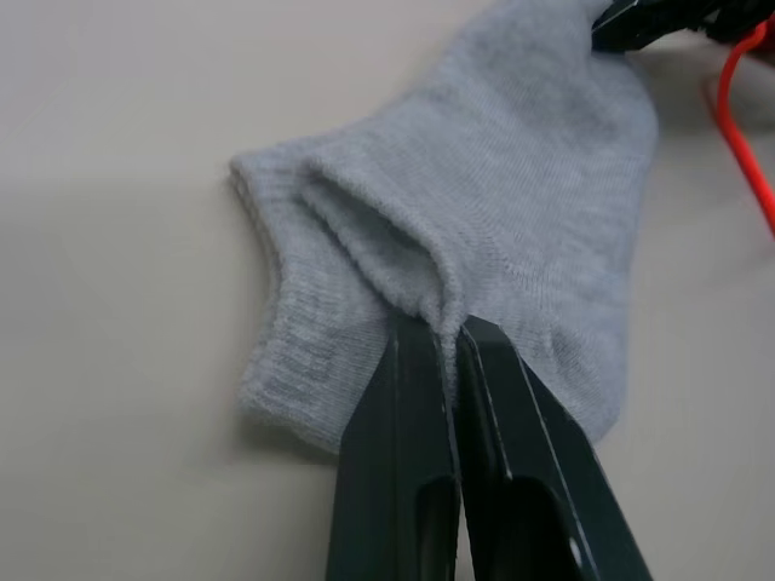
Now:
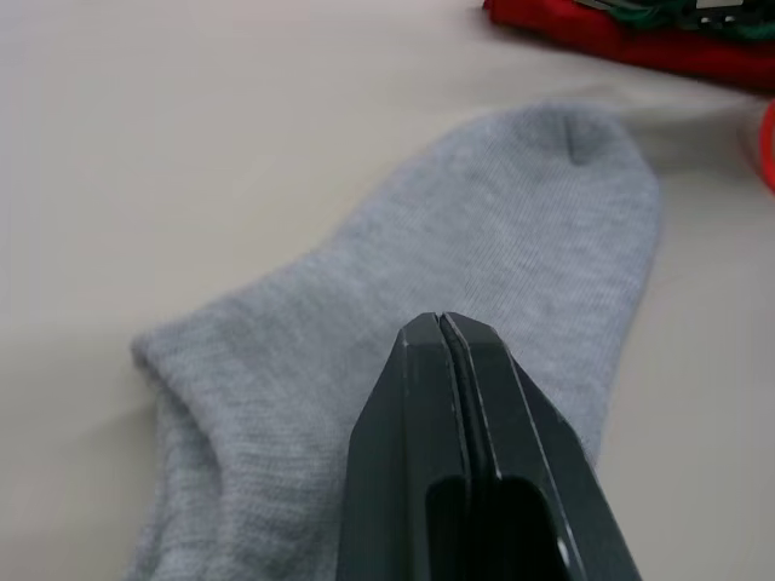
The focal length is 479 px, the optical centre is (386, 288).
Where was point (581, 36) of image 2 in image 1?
out of view
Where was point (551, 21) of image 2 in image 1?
out of view
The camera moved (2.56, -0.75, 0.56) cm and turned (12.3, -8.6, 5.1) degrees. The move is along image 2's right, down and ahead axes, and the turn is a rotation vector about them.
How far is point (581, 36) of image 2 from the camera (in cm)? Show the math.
Same point in image 1: out of view, so can't triangulate
Depth by eye: about 27.3 cm
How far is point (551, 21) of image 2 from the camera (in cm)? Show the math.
Same point in image 1: out of view, so can't triangulate
Depth by eye: about 27.2 cm
